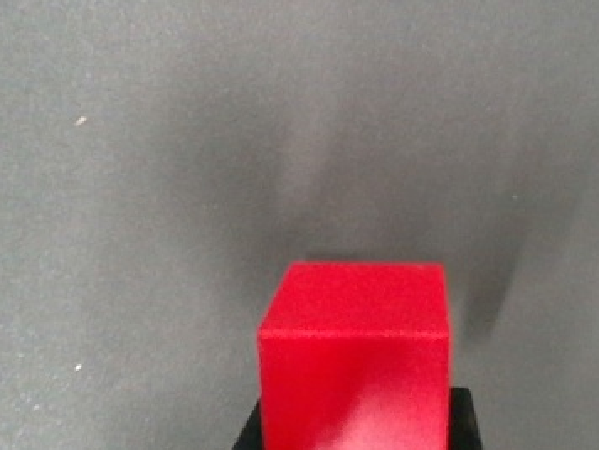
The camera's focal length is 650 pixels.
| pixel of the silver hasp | no silver hasp in view |
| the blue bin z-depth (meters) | can't see any blue bin |
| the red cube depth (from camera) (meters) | 0.123 |
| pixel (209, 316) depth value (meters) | 0.171 |
